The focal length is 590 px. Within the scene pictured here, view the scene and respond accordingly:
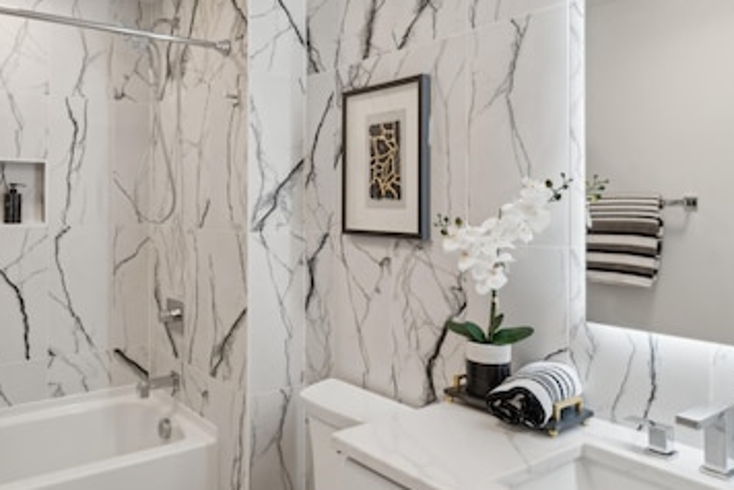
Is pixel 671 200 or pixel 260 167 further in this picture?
pixel 260 167

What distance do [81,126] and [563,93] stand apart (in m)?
2.19

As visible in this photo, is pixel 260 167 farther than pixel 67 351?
No

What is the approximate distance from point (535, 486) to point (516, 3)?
1.20 meters

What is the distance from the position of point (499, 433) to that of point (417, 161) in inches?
32.9

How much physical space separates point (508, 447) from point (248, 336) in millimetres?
1133

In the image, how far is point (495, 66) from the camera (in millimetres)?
1682

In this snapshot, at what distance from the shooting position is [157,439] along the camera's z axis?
2703mm

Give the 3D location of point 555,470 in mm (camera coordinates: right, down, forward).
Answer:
(387, 472, 1364)

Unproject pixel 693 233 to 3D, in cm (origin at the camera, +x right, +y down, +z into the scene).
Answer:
(70, -3, 141)

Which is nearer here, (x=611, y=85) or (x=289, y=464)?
(x=611, y=85)

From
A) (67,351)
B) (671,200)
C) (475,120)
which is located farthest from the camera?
(67,351)

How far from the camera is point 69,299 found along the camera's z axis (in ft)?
8.81

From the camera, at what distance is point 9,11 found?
5.85ft

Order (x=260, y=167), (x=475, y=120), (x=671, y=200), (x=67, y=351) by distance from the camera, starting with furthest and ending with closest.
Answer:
(x=67, y=351)
(x=260, y=167)
(x=475, y=120)
(x=671, y=200)

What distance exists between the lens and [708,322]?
1395 mm

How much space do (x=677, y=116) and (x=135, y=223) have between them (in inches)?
94.2

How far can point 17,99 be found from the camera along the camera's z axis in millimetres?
2454

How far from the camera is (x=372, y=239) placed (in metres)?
2.08

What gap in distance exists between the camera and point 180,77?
2.60m

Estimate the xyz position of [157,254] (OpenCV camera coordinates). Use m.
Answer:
(-1.05, 0.04, 2.84)

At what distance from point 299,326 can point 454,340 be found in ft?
2.42

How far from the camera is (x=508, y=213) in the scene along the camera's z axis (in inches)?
60.9
